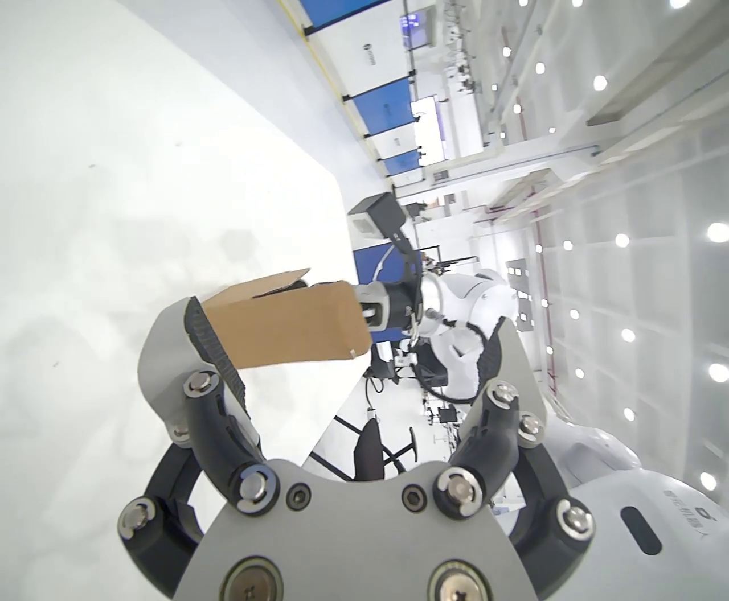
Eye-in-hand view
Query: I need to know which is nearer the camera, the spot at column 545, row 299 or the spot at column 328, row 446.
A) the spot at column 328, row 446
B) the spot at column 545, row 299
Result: A
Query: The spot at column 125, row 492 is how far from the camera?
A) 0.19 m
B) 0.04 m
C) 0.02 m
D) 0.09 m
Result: A
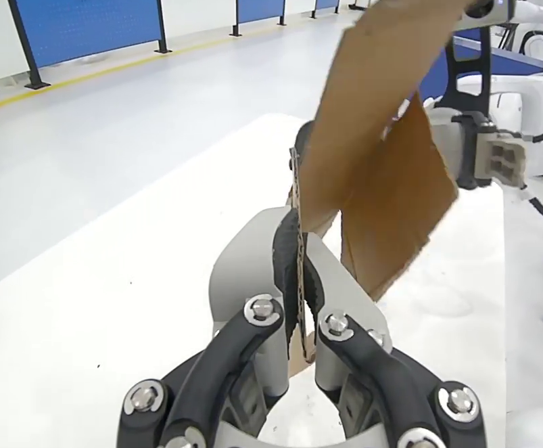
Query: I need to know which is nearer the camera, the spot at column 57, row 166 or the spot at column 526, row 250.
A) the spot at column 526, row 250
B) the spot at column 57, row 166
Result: A
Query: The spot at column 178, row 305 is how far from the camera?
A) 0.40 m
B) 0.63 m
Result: A
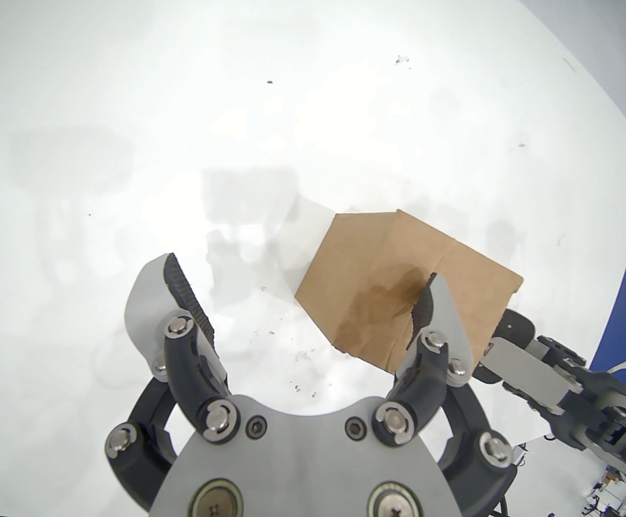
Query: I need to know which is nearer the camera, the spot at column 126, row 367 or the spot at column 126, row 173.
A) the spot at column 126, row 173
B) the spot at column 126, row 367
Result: A
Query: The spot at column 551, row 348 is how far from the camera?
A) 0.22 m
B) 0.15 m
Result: B
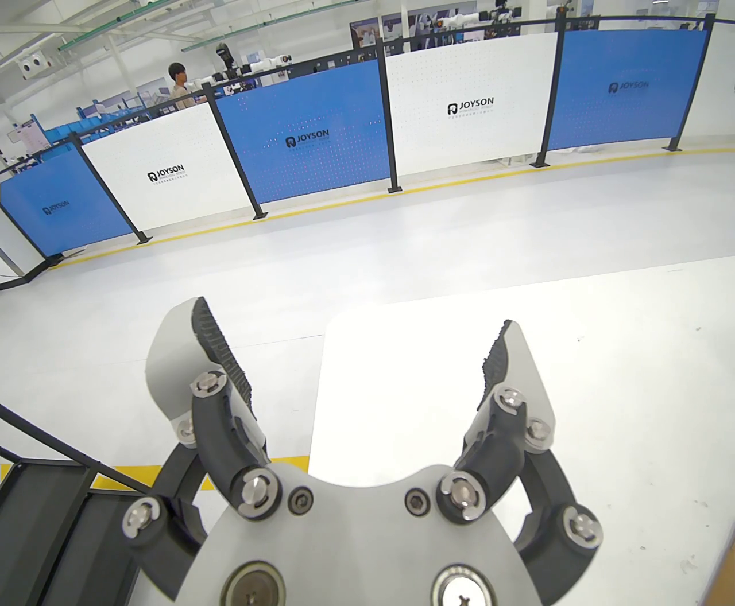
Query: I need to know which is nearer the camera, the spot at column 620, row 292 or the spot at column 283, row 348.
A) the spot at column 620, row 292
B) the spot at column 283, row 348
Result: A
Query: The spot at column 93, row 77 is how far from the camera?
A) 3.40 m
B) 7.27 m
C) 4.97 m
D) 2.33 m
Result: A
